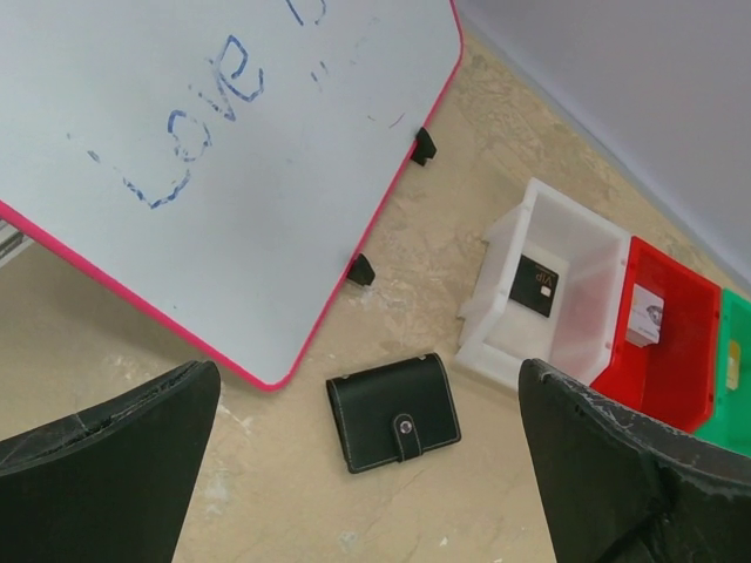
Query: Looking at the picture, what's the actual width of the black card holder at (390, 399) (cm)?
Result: 10.4 cm.
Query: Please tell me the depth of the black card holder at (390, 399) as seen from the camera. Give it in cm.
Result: 42.3 cm.
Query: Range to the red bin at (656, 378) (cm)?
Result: 53.0 cm.
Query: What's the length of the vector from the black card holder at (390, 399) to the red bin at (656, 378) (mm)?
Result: 300 mm.
